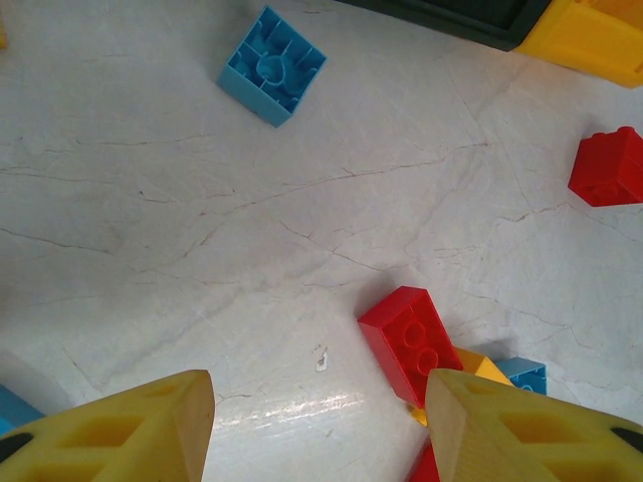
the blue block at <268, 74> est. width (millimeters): 32
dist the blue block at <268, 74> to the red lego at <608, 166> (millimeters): 227
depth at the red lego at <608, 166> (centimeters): 25.2
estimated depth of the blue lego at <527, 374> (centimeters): 22.4
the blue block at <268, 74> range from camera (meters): 0.166
